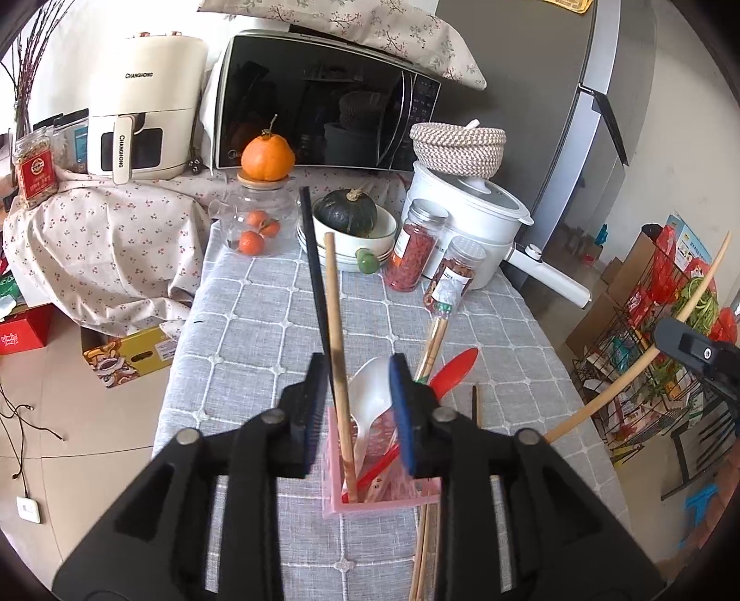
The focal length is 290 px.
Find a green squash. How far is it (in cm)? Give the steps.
Location: (348, 211)
Edges: (323, 197), (375, 223)
Apparent size = sqrt((375 - 323)**2 + (223 - 197)**2) = 58 px
Real size ~ 9.5 cm
Depth = focal length * real size / apparent size = 290 * 9.5 / 58 = 47.5 cm
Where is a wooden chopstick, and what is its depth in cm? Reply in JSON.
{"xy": [350, 472], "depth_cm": 15.4}
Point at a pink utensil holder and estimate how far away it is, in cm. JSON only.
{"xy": [404, 491], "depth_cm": 18.9}
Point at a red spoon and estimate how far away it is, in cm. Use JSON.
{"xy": [458, 368], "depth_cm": 18.2}
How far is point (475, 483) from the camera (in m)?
0.05
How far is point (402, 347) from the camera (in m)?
0.37
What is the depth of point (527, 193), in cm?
55.9
